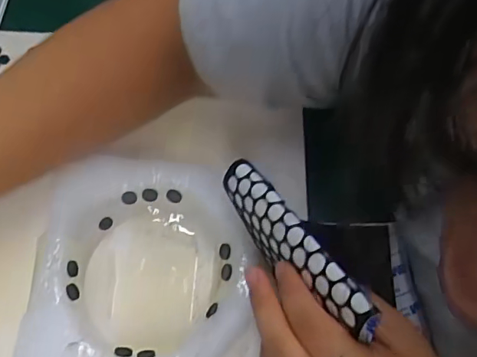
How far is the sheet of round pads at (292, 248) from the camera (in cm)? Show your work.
Opposite edges: (226, 173), (373, 339)
True size ~ 11.7 cm
Size in pixels = sqrt((373 - 226)**2 + (339 - 173)**2) = 222 px
Focal length ~ 480 px
Distance = focal length * true size / size in pixels = 480 * 11.7 / 222 = 25.3 cm
